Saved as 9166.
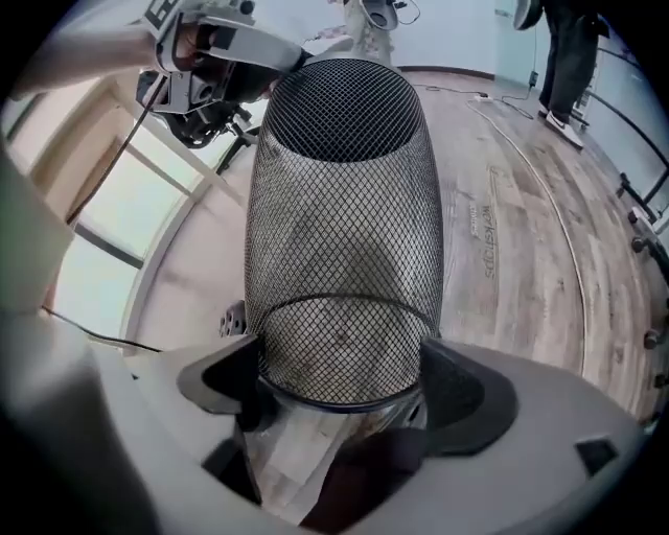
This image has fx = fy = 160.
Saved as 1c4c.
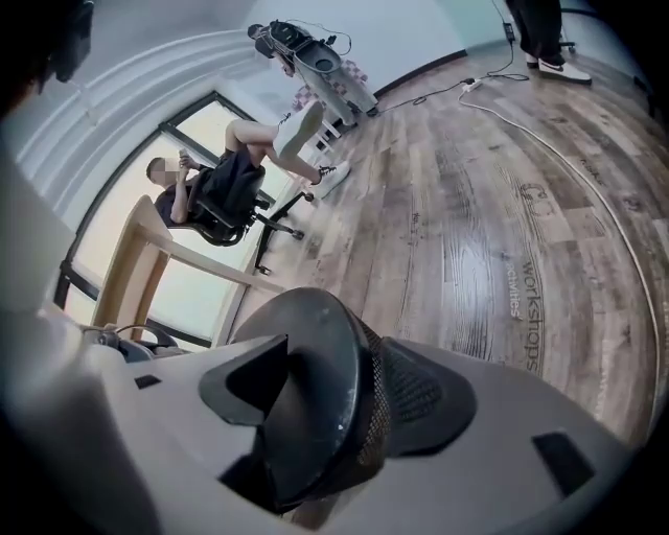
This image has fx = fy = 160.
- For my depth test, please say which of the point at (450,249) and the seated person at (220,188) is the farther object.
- the seated person at (220,188)
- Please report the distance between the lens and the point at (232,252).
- 148.3 centimeters
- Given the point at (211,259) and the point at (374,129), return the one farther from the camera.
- the point at (374,129)
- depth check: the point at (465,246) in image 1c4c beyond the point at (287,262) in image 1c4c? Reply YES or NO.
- NO
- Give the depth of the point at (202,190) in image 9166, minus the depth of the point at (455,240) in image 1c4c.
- 59.6 centimeters
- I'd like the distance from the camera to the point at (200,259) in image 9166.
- 57.7 centimeters
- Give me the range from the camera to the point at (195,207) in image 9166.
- 89.0 centimeters
